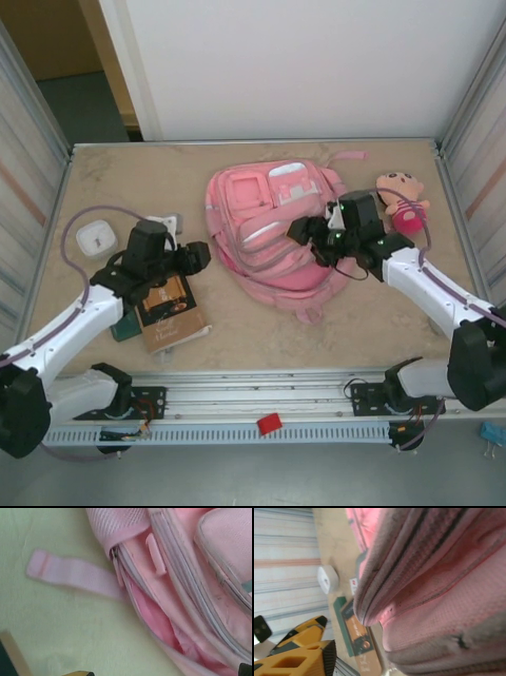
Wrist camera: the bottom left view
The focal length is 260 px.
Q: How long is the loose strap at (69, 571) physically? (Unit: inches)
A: about 3.1 in
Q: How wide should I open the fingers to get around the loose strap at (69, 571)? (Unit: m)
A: about 0.027 m
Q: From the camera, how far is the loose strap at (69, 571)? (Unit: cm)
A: about 22.7 cm
